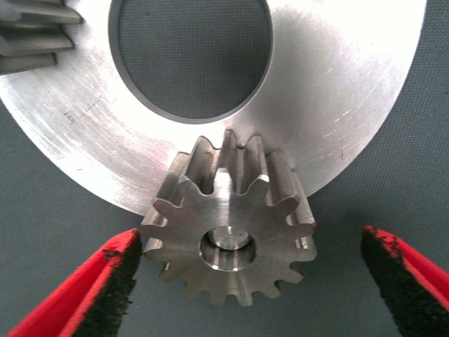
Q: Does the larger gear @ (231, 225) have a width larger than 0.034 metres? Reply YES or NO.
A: YES
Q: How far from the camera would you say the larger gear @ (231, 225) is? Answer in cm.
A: 7.6 centimetres
